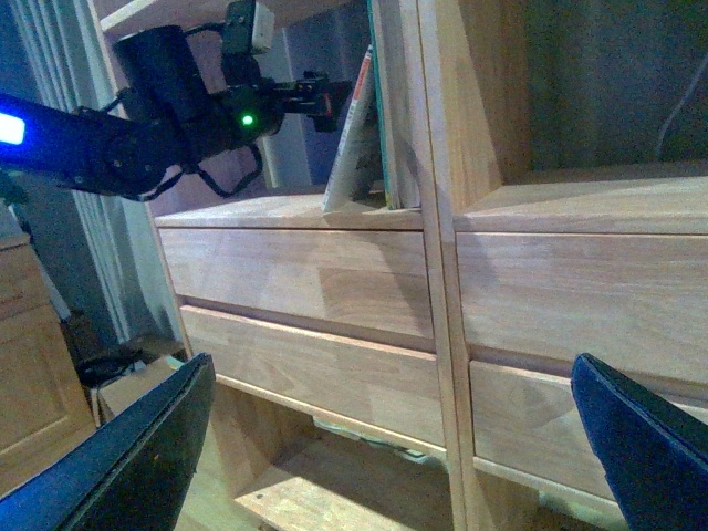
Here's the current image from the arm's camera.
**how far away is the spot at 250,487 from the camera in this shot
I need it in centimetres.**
around 102.9 centimetres

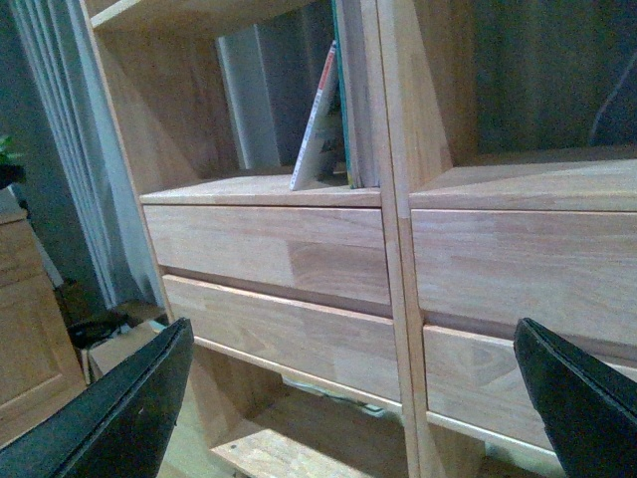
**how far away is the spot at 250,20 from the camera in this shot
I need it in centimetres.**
around 82.2 centimetres

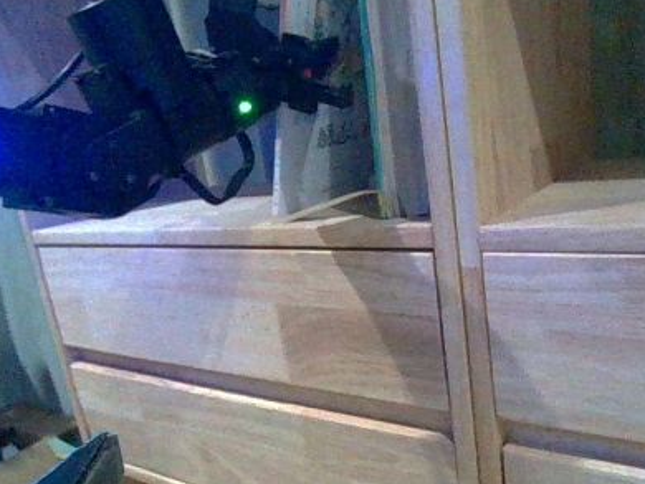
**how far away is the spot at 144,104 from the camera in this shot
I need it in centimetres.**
around 40.9 centimetres

